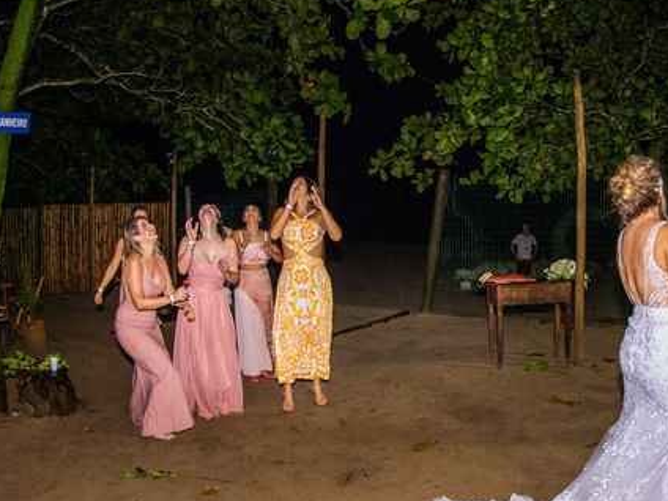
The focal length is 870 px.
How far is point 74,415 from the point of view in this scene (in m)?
8.34

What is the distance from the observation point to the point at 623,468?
5.22 m

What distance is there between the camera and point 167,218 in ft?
61.2

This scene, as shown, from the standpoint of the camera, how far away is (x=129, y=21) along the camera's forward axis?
35.9 ft

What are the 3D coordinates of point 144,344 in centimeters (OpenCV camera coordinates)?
(-168, 83, 762)

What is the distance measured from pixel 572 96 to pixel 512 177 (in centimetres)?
117

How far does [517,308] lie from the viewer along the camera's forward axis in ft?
47.3

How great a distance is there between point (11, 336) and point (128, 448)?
510cm

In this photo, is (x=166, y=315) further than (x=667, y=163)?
Yes

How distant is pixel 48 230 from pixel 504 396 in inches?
441

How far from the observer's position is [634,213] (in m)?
5.13

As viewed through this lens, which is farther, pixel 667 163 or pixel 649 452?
pixel 667 163

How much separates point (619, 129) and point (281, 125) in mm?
3870

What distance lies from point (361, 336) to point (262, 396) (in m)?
3.40

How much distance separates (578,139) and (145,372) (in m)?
5.37

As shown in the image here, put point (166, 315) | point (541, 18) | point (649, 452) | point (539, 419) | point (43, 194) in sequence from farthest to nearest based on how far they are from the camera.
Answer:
point (43, 194) → point (166, 315) → point (541, 18) → point (539, 419) → point (649, 452)

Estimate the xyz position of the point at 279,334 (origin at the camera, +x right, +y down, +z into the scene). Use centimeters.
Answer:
(-52, 80, 832)

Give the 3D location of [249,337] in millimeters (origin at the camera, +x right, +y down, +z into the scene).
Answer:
(-956, 986, 9806)

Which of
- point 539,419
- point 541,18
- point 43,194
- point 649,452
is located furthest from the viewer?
point 43,194

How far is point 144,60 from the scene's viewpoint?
1112cm

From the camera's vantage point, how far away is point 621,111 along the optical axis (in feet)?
33.0

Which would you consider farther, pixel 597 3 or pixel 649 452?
pixel 597 3

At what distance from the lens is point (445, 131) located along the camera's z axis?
356 inches
